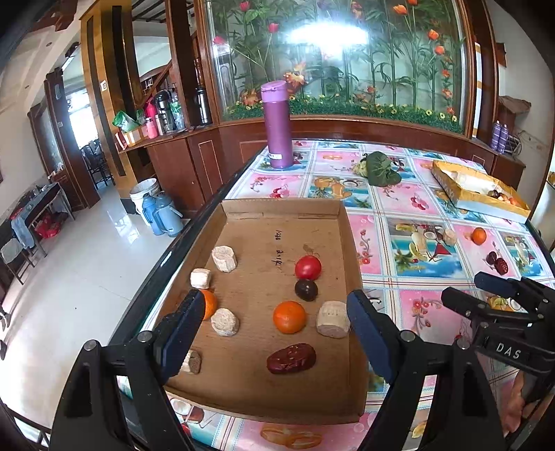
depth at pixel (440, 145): 102.3 centimeters
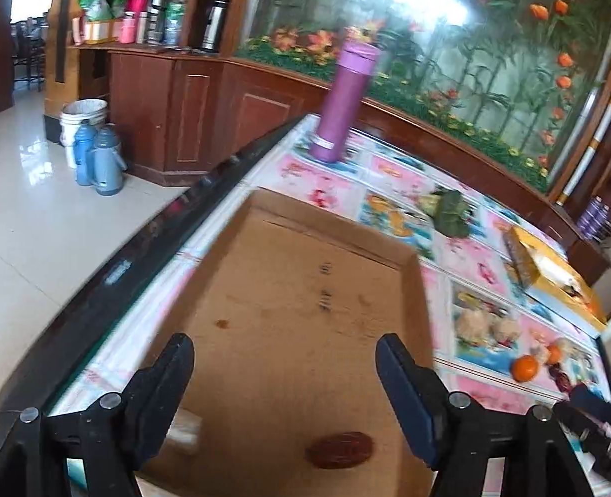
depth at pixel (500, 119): 118.5 centimeters
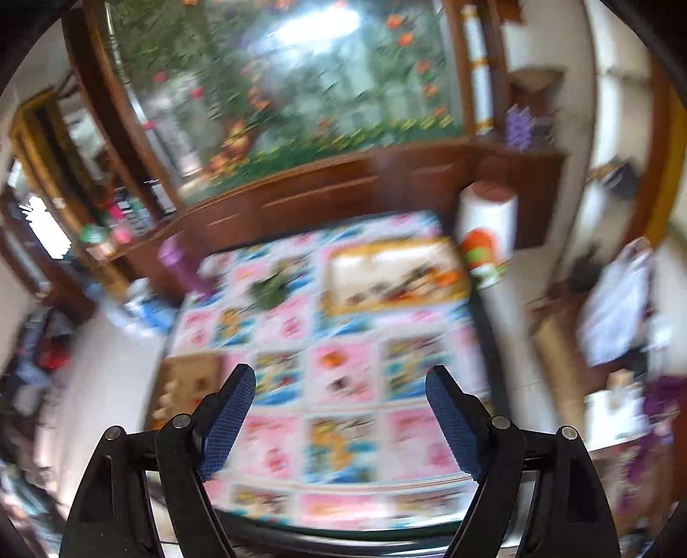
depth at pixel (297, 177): 131.6 centimeters
